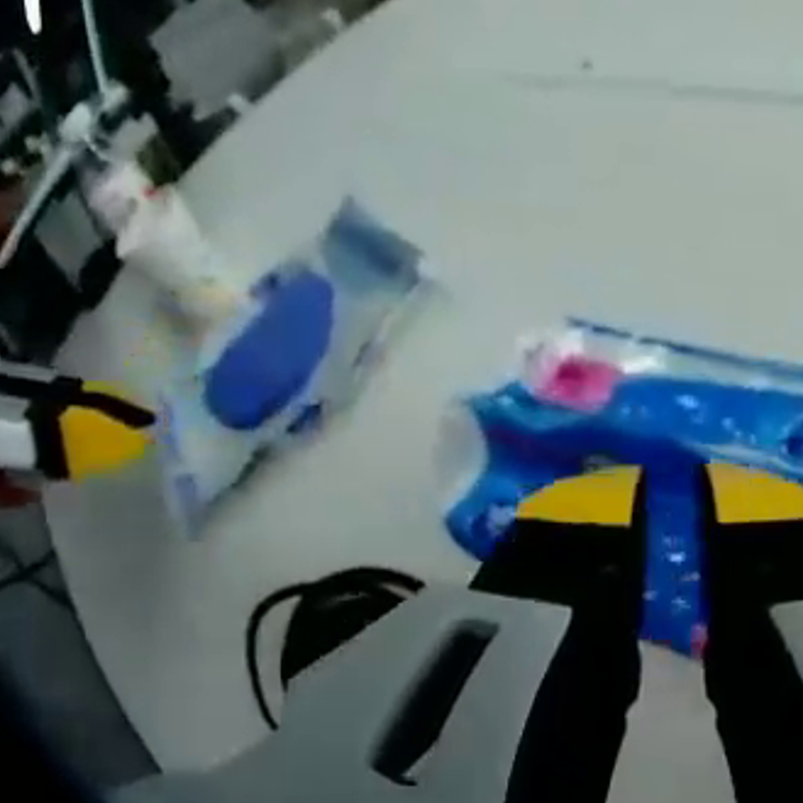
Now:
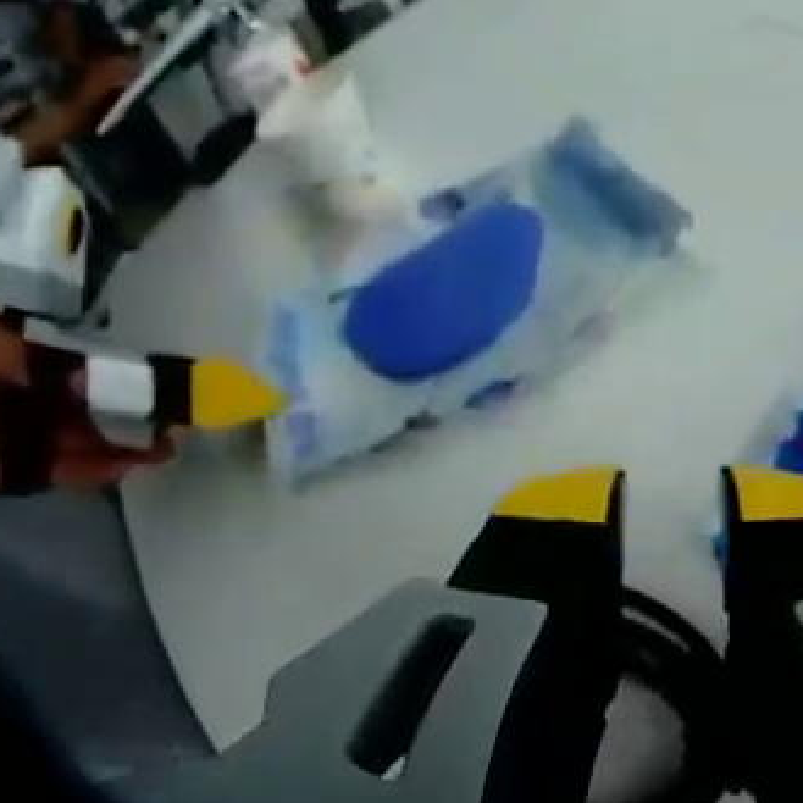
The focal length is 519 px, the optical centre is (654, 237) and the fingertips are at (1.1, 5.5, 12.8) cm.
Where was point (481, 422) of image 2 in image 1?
[303, 447]
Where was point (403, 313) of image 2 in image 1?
[243, 377]
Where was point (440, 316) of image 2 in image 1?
[268, 372]
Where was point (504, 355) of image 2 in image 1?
[311, 389]
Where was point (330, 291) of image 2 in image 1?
[193, 375]
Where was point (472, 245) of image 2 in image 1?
[284, 312]
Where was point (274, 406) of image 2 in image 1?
[156, 465]
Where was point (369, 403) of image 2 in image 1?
[227, 453]
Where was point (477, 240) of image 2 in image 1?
[287, 307]
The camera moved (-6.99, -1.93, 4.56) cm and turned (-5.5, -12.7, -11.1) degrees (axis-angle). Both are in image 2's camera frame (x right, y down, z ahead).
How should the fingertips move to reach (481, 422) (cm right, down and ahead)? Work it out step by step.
In image 1: (303, 447)
Lens distortion: too large to triangulate
Depth: about 18.3 cm
Right of the camera: about -6.7 cm
Down from the camera: about 7.1 cm
From the fingertips = (right, down, depth) - fingertips = (-6.7, 7.1, 18.3) - (1.1, 5.5, 12.8) = (-7.8, 1.6, 5.5) cm
Between the fingers? no
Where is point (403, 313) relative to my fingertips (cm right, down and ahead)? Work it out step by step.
In image 1: (243, 377)
Lens distortion: too large to triangulate
Depth: about 21.3 cm
Right of the camera: about -11.3 cm
Down from the camera: about 3.4 cm
From the fingertips = (right, down, depth) - fingertips = (-11.3, 3.4, 21.3) - (1.1, 5.5, 12.8) = (-12.4, -2.1, 8.5) cm
Between the fingers? no
